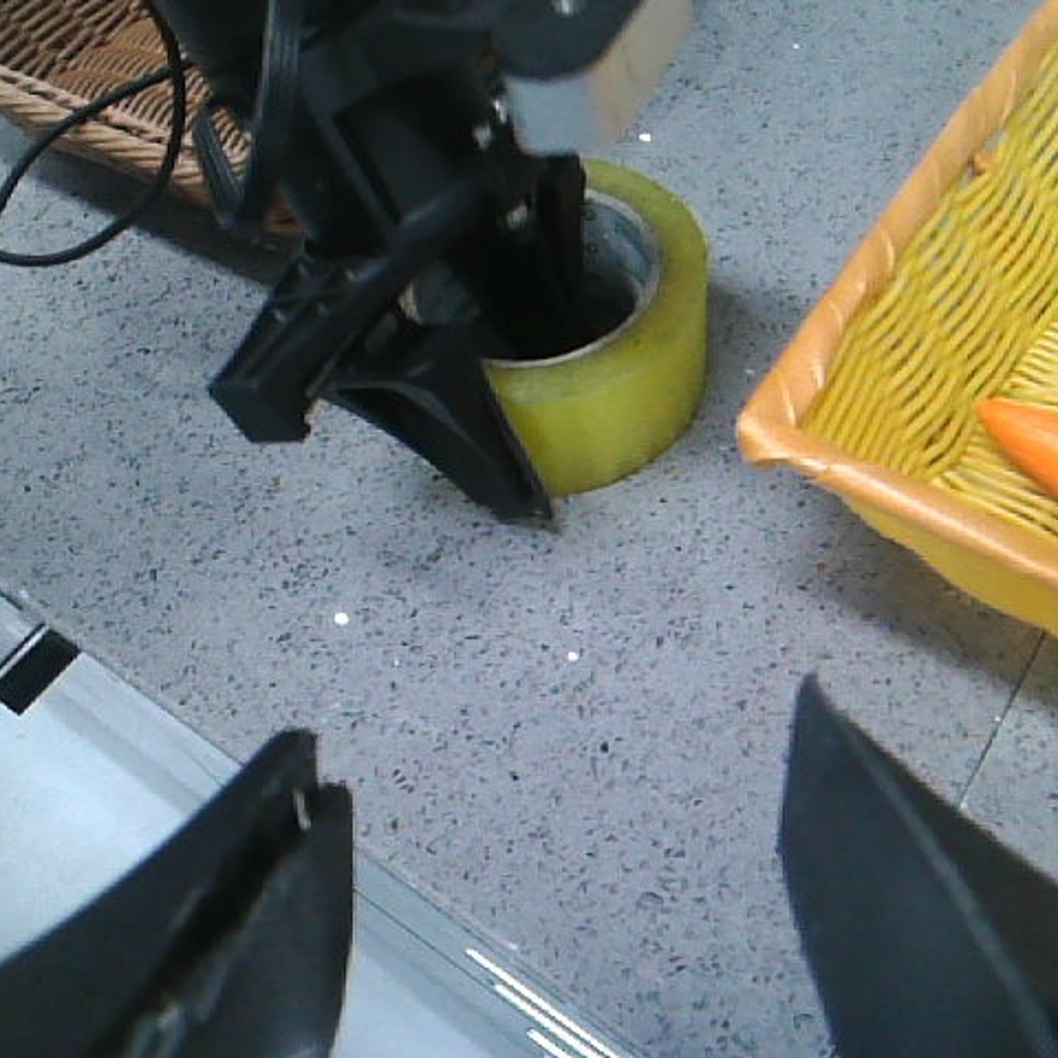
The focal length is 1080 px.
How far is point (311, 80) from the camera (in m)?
0.247
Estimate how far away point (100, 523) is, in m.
0.366
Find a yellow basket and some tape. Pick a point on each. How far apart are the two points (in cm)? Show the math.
Yellow basket: at (1056, 263), depth: about 35.6 cm
Tape: at (600, 408), depth: about 32.1 cm
Gap in the image plane: about 15.8 cm
Depth gap = 35.6 - 32.1 = 3.5 cm
Distance = sqrt(gap in the image plane^2 + depth gap^2) = sqrt(15.8^2 + 3.5^2) = 16.2 cm
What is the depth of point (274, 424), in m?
0.267
